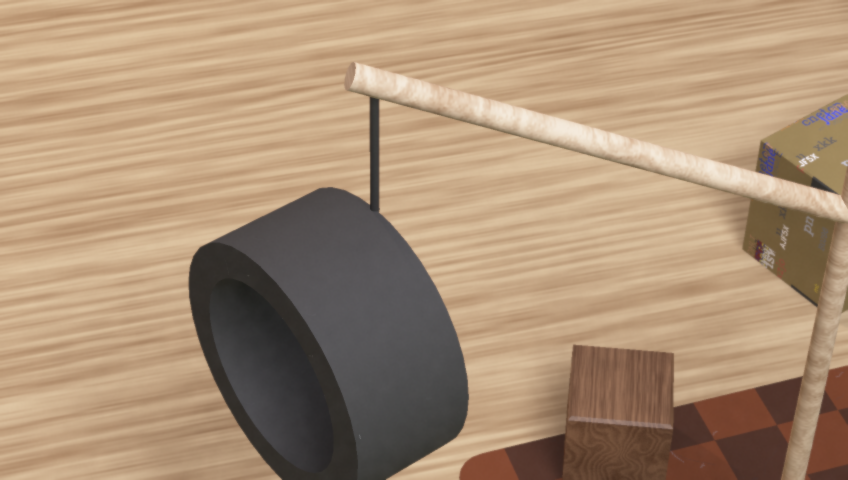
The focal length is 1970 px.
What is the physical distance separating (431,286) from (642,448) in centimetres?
27.8

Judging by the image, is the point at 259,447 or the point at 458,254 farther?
the point at 458,254

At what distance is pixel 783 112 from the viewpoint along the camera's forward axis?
1150 millimetres

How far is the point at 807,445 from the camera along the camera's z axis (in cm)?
79.0

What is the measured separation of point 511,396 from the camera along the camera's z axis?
981 millimetres

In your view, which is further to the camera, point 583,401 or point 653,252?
point 653,252

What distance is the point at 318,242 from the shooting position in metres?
0.665

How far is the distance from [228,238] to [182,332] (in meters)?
0.341

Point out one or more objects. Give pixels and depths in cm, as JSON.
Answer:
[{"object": "block", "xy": [618, 414], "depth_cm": 90.6}]

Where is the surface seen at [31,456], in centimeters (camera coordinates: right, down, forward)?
(-18.9, 10.4, 94.7)

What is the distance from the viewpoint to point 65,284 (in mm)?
1035

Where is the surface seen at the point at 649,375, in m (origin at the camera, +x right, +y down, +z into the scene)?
(0.106, 0.064, 0.924)

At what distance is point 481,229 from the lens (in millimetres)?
1071

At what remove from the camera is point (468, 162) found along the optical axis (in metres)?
1.113

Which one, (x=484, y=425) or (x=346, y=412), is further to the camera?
(x=484, y=425)

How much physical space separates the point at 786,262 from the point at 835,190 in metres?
0.067

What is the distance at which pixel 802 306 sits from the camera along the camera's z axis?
3.382 feet

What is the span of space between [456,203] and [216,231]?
13.3cm
